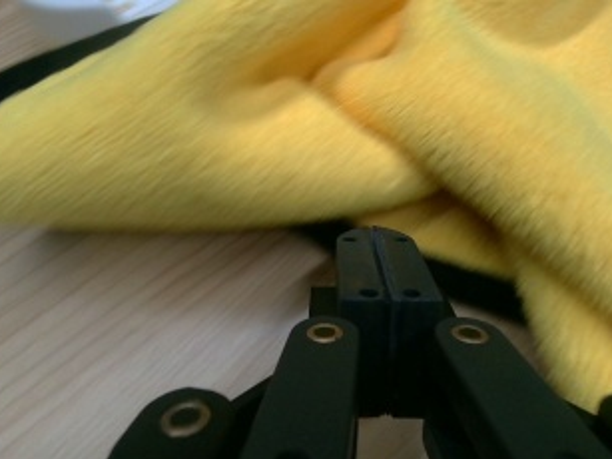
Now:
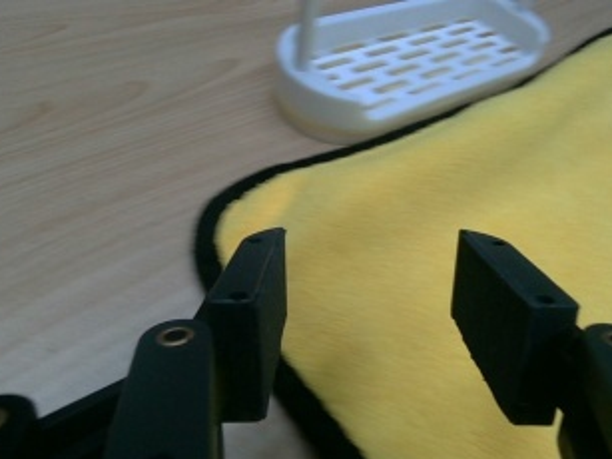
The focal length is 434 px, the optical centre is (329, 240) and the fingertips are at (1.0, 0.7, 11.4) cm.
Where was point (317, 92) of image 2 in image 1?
[62, 9]
